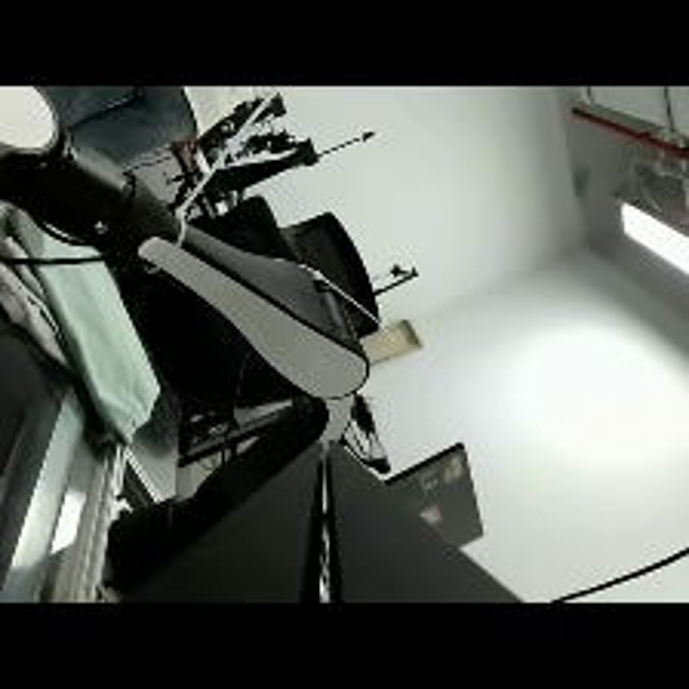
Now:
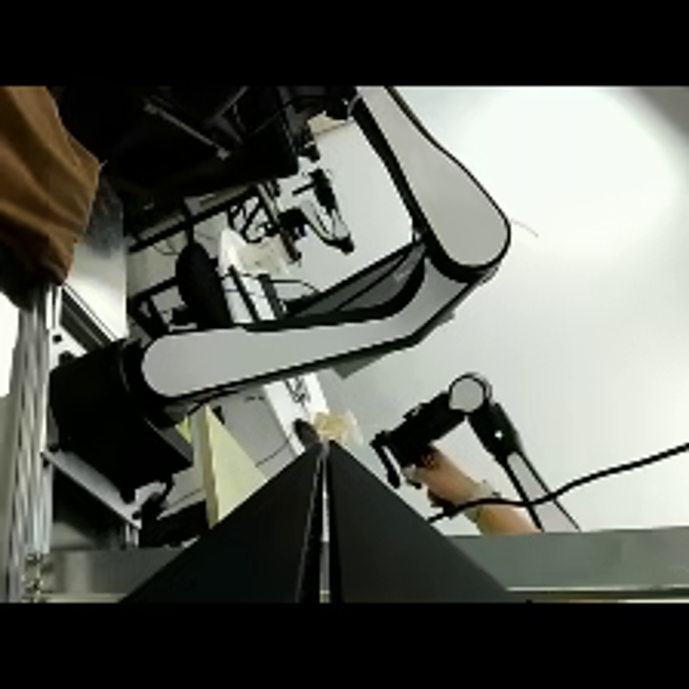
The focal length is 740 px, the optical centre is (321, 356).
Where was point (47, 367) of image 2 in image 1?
[109, 514]
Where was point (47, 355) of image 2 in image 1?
[110, 506]
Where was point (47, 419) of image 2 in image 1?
[105, 556]
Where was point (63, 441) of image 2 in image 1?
[114, 580]
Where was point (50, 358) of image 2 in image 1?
[112, 509]
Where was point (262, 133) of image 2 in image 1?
hidden
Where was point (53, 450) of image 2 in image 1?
[107, 585]
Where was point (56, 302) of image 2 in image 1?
[122, 463]
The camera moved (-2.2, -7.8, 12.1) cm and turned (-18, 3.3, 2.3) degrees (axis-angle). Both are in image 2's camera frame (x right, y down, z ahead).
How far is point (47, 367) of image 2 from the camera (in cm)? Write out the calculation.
Same point in image 1: (109, 514)
Lens distortion: small
Without the rotation = (109, 514) rotated by (18, -3.3, -2.3) degrees = (68, 289)
Parallax in y = 289 - 367 = -78 px
Pixels from centre = 289 - 356 = -67 px
Depth = (focal length · move down - pixels from centre · move ahead) / parallax = (740 · (-7.8) - (-67) · 12.1) / (-78) = (-5772 - (-810.7)) / (-78) = -4961.3 / (-78) = 63.6 cm
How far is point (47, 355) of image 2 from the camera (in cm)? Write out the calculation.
Same point in image 1: (110, 506)
Lens distortion: small
Without the rotation = (110, 506) rotated by (18, -3.3, -2.3) degrees = (68, 281)
Parallax in y = 281 - 355 = -74 px
Pixels from centre = 281 - 356 = -75 px
Depth = (focal length · move down - pixels from centre · move ahead) / parallax = (740 · (-7.8) - (-75) · 12.1) / (-74) = (-5772 - (-907.5)) / (-74) = -4864.5 / (-74) = 65.7 cm
